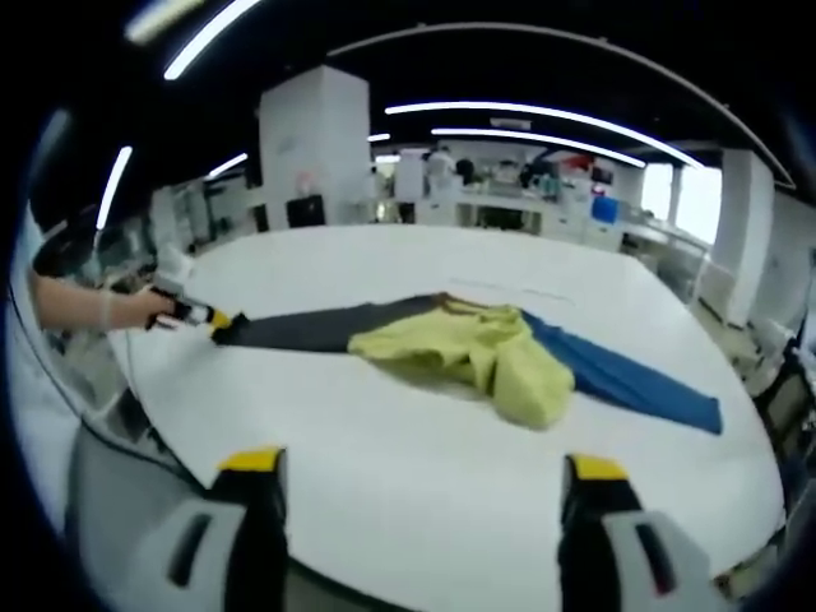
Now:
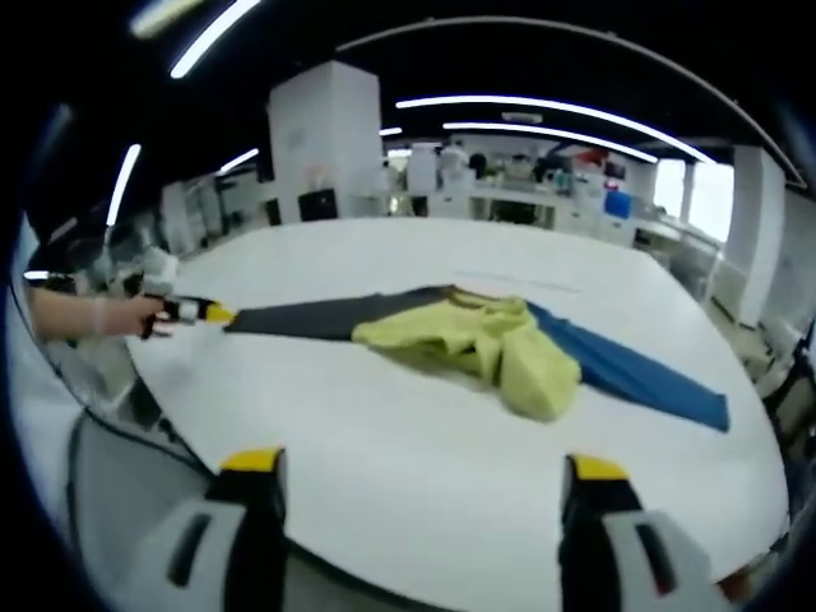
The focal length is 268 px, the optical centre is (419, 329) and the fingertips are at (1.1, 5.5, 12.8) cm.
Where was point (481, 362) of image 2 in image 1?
[475, 372]
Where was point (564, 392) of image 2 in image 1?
[557, 400]
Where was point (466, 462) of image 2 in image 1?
[462, 471]
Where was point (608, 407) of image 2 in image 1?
[602, 414]
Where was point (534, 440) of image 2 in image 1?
[529, 447]
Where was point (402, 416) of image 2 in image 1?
[398, 428]
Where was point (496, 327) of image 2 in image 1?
[490, 337]
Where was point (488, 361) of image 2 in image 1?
[483, 371]
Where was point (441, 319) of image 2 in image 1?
[436, 329]
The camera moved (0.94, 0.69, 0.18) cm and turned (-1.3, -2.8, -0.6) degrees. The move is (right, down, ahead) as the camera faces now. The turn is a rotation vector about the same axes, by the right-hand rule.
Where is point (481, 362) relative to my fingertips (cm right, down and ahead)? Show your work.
Match in image 1: (475, 372)
Lens distortion: small
Without the rotation = (475, 372) rotated by (1.3, 2.8, 0.6) degrees = (488, 367)
Disparity in x = 488 - 481 = 7 px, too small to triangulate
Depth ≈ 29.5 cm
Right of the camera ≈ 7.0 cm
Down from the camera ≈ 3.6 cm
From the fingertips = (right, down, depth) - fingertips = (7.0, 3.6, 29.5) - (1.1, 5.5, 12.8) = (5.9, -1.9, 16.7) cm
Between the fingers? no
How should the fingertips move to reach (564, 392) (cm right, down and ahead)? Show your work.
Match in image 1: (557, 400)
Lens distortion: too large to triangulate
Depth ≈ 27.3 cm
Right of the camera ≈ 16.8 cm
Down from the camera ≈ 7.2 cm
From the fingertips = (right, down, depth) - fingertips = (16.8, 7.2, 27.3) - (1.1, 5.5, 12.8) = (15.7, 1.7, 14.5) cm
Between the fingers? no
